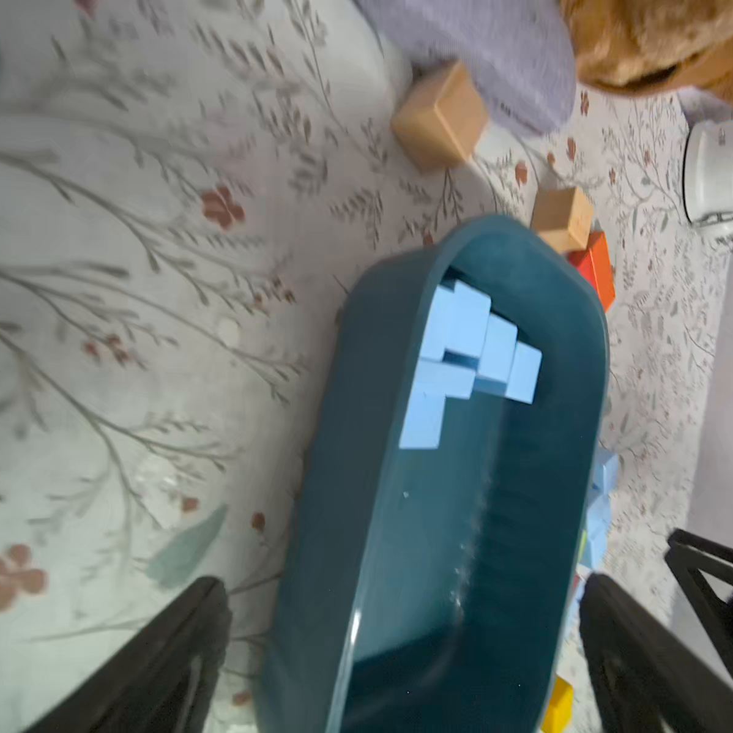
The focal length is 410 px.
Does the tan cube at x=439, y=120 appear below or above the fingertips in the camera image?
above
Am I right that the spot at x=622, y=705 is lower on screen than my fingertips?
yes
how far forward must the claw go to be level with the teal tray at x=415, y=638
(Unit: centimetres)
7.8 cm
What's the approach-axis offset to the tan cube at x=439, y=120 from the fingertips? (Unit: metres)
0.145 m
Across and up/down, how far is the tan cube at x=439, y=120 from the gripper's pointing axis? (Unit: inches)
0.5 in right, 3.8 in up
